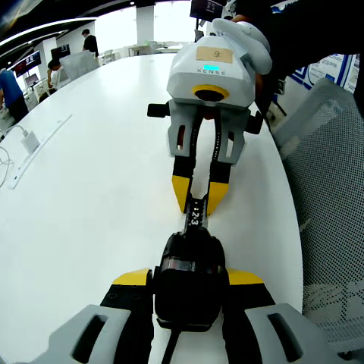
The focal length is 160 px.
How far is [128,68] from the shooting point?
82.9 centimetres

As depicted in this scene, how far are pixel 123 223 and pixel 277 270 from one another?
0.204 meters

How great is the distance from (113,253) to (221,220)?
0.462ft

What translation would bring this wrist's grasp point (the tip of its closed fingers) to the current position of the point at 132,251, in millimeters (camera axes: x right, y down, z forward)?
(-73, 15, 60)

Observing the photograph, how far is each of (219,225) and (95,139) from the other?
30.2 cm

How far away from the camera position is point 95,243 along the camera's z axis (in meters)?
0.175

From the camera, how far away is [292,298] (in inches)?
4.87

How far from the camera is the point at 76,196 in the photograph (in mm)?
219

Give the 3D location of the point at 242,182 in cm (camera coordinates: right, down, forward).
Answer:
(9.2, 0.0, 23.6)

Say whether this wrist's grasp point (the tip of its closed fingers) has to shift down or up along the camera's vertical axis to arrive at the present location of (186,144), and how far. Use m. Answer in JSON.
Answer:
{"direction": "up", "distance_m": 0.105}

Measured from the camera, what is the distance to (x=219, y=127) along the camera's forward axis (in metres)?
0.167

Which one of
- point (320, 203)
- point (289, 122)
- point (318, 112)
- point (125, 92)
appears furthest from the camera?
point (125, 92)

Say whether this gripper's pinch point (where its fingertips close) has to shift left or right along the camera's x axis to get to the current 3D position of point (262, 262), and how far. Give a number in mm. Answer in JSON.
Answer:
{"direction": "right", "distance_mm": 84}

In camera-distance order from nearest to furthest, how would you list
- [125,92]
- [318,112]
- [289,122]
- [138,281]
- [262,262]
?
[138,281]
[262,262]
[318,112]
[289,122]
[125,92]

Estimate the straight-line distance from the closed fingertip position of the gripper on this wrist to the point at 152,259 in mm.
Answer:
76

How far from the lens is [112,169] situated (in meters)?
0.252

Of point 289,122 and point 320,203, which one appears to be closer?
point 320,203

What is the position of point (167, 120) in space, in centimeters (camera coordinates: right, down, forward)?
(-3.3, -13.9, 34.4)

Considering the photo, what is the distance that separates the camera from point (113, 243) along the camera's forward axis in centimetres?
17.7

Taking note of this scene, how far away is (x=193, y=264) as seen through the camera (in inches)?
3.26

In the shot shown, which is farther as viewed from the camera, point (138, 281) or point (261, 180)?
point (261, 180)

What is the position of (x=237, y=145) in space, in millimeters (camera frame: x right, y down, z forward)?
(58, -40, 164)

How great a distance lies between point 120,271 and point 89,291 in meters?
0.052

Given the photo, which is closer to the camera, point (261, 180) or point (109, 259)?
point (109, 259)

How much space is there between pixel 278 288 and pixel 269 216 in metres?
0.102

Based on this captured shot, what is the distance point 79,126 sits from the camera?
352 millimetres

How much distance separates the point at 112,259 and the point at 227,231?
146 mm
